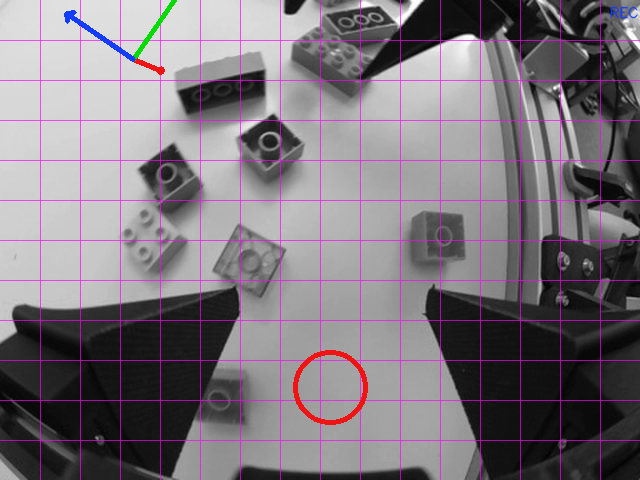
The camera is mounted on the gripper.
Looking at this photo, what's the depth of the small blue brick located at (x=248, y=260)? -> ~17.0 cm
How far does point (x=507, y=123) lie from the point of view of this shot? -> ~22.7 cm
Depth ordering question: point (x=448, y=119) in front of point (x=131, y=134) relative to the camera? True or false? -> False
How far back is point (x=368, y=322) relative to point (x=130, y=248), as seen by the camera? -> ~3.2 cm
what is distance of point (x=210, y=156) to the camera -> ~19.3 cm
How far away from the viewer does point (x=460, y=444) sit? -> ~18.2 cm
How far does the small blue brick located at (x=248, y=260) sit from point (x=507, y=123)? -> ~25.1 cm
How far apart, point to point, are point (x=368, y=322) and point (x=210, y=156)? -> ~15.3 cm
